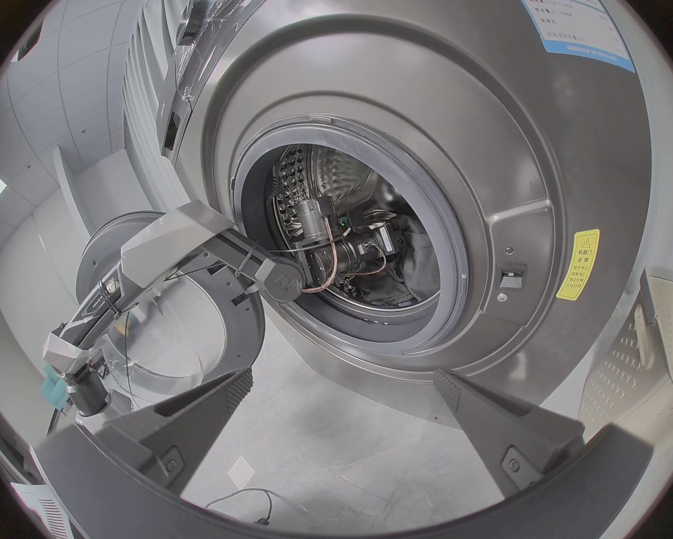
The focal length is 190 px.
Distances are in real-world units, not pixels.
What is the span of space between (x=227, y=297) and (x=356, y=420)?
1.550ft

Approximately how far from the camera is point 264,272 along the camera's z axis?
0.754 ft

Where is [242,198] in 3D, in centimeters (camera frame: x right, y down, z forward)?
(-12.6, -9.6, 23.6)

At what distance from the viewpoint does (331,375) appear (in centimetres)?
55.5

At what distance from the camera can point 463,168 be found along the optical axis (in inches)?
3.68

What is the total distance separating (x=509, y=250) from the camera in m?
0.103

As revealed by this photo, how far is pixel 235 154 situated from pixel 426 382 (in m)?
0.411

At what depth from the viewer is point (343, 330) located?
13.29 inches

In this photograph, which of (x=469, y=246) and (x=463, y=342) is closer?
(x=469, y=246)

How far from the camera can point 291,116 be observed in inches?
5.08

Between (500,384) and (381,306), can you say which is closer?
(500,384)

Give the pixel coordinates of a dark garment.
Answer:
[412, 269]

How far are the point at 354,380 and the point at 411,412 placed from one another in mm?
173

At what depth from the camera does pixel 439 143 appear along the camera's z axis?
0.093 metres

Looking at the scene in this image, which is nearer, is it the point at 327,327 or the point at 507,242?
the point at 507,242

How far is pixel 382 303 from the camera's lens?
1.183 feet

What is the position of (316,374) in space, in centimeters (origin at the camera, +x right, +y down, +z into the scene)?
(-7.4, 37.8, 64.7)

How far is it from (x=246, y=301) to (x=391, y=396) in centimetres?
38.3
